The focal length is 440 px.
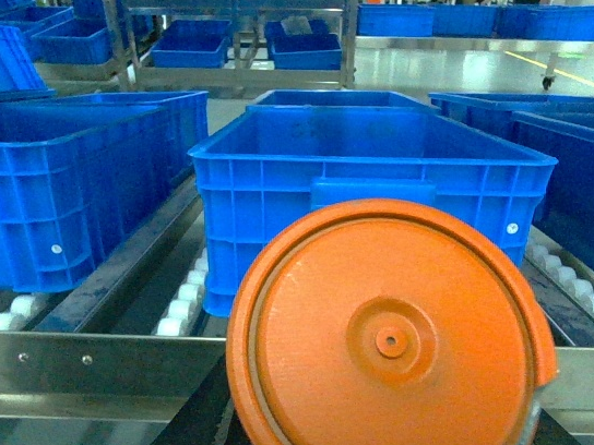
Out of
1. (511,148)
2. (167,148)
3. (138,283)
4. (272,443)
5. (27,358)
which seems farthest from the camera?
(167,148)

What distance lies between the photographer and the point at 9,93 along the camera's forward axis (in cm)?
105.5

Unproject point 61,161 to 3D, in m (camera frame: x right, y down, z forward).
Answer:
(-0.234, -0.060, 0.437)

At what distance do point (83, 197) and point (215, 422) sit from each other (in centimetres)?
47.0

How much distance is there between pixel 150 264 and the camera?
54.3 centimetres

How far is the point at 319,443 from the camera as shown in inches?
2.37

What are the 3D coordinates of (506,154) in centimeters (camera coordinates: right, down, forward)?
(21.7, -7.1, 45.3)

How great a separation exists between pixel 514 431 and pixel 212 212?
1.167ft

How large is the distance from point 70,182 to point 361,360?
0.468 meters

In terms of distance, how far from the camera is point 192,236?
73.1 cm

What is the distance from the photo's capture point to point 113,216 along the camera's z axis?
56.5 centimetres

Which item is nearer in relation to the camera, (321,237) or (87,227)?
(321,237)

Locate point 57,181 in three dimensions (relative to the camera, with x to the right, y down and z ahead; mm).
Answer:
(-239, -41, 438)

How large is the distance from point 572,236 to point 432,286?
64.9 cm

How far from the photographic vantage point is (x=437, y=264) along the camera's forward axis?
0.213ft

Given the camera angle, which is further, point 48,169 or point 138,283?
point 138,283

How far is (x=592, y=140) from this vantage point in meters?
0.543

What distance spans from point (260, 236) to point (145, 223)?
0.321 metres

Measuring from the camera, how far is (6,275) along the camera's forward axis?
0.463 meters

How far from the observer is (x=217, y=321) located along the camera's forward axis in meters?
0.482

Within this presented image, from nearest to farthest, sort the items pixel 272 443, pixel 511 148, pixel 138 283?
pixel 272 443
pixel 511 148
pixel 138 283

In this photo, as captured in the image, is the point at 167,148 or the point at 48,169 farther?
the point at 167,148

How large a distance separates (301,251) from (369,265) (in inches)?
0.41
